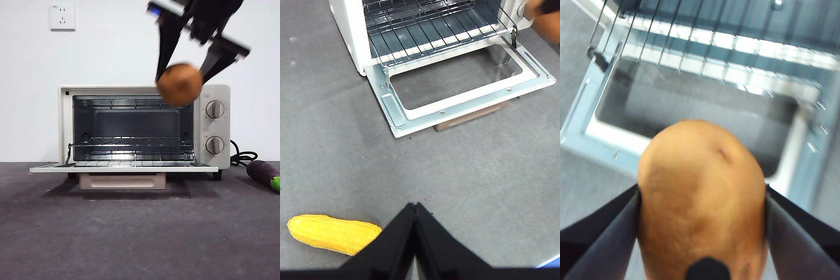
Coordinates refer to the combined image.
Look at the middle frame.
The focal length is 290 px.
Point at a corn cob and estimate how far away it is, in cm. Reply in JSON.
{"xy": [333, 233], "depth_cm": 37.2}
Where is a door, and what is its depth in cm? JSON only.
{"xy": [460, 86], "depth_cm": 54.6}
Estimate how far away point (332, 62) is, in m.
0.58
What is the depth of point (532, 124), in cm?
50.1
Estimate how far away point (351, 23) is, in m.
0.43
